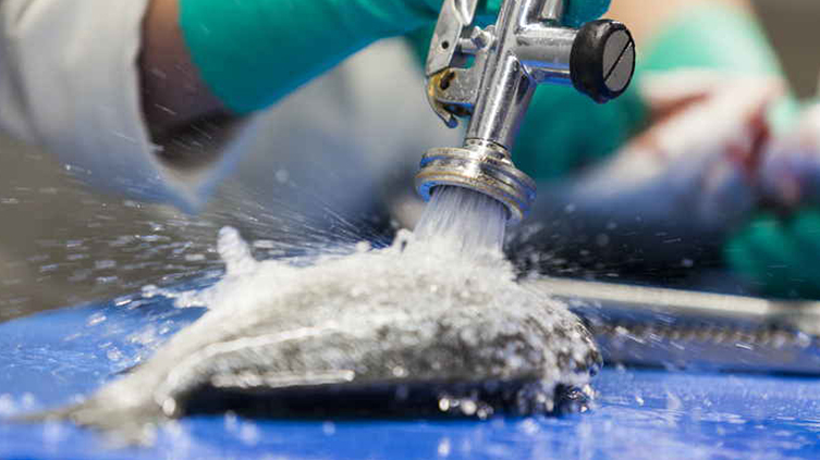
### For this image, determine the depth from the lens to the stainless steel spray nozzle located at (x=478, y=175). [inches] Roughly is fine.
Around 24 inches.

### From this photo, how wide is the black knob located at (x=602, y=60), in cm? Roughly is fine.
Around 4 centimetres.

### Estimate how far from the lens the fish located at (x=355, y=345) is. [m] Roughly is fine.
Around 0.55 metres.

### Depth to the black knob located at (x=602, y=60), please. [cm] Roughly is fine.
Around 61 centimetres.

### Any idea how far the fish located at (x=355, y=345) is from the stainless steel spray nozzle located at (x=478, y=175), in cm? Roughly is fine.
Around 10 centimetres.

